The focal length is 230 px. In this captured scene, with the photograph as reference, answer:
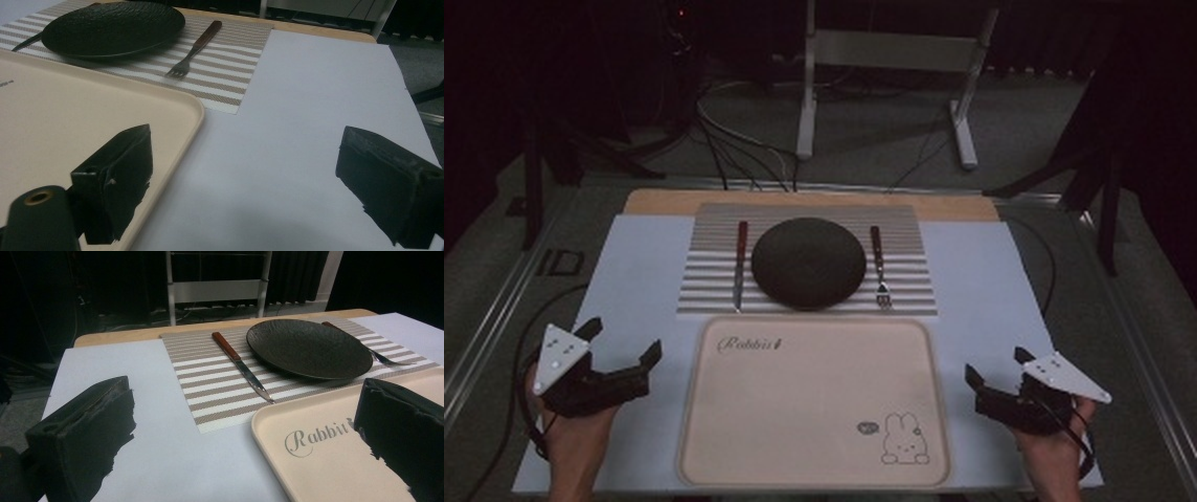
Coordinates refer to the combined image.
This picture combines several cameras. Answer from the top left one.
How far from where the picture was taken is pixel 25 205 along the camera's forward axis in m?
0.057

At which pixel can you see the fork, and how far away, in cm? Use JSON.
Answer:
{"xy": [193, 50], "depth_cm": 33.0}

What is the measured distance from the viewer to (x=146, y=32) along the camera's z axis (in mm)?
365

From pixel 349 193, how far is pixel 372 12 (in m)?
1.622

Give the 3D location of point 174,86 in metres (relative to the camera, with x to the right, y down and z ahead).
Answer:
(-0.057, -0.047, 0.275)

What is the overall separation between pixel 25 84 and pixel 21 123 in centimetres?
7.3

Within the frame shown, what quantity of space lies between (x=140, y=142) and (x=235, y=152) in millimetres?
134

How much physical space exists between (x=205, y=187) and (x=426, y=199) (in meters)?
0.142

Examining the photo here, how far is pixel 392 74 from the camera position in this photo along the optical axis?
302mm

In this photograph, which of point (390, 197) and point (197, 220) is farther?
point (197, 220)

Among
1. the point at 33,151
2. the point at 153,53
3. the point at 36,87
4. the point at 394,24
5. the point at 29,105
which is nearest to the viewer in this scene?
the point at 33,151

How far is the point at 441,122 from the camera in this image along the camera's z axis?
1.088m

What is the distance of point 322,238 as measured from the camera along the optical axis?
0.154 meters

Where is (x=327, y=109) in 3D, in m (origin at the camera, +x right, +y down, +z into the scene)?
(0.116, -0.018, 0.250)

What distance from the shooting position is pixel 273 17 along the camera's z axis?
1975 mm

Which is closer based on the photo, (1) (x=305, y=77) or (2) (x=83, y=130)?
(2) (x=83, y=130)

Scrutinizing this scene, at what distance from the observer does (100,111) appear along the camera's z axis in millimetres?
239

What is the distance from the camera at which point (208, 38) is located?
0.353m
